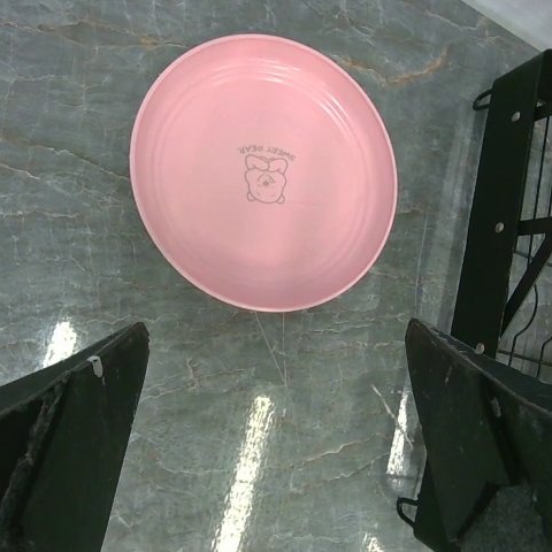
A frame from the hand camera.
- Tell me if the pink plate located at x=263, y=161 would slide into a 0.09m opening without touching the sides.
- No.
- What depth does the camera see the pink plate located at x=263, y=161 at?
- 0.341m.
